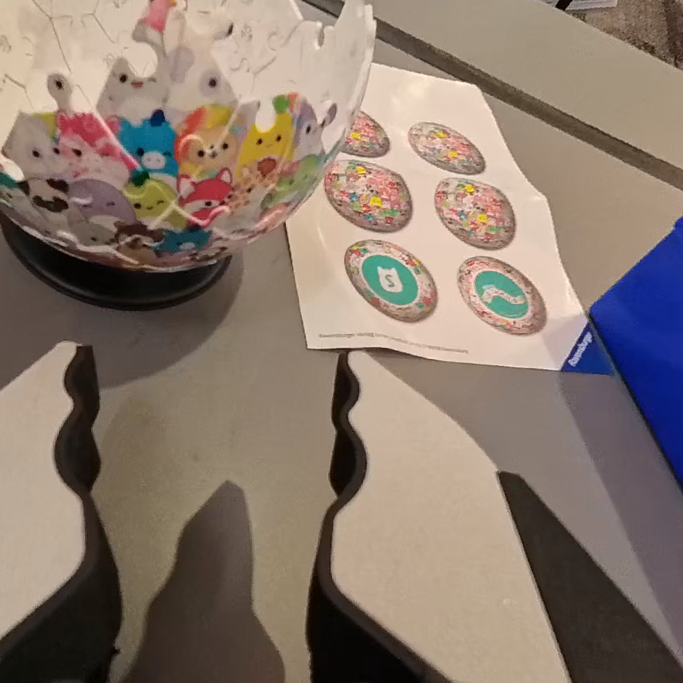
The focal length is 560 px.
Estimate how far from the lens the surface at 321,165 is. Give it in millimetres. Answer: ~163 millimetres
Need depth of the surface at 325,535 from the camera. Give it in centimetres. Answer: ~7.8 centimetres
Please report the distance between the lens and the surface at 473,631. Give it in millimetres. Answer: ~68 millimetres
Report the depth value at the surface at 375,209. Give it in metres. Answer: ~0.284 metres
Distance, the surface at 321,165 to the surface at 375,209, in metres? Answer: ~0.123 metres
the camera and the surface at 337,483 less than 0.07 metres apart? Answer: no
